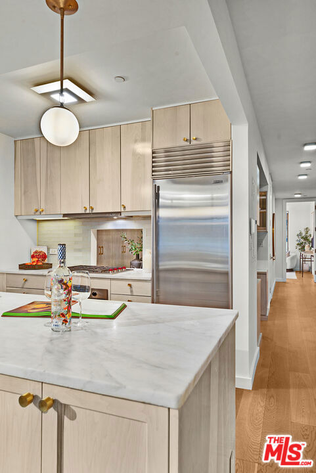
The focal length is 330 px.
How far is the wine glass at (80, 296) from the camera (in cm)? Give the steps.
Edges: (81, 271), (81, 326)
Actual size ≈ 21.6 cm
Apparent size = 326 - 271 = 55 px
Distance from the camera = focal length · actual size / apparent size = 330 · 21.6 / 55 = 129.6 cm
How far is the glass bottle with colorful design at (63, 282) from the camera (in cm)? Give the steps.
Edges: (61, 244), (61, 331)
Actual size ≈ 33.0 cm
Apparent size = 331 - 244 = 87 px
Distance from the camera = focal length · actual size / apparent size = 330 · 33.0 / 87 = 125.2 cm
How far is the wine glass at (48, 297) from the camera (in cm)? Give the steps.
Edges: (48, 270), (47, 326)
Actual size ≈ 21.3 cm
Apparent size = √((48 - 47)² + (326 - 270)²) = 56 px
Distance from the camera = focal length · actual size / apparent size = 330 · 21.3 / 56 = 125.5 cm
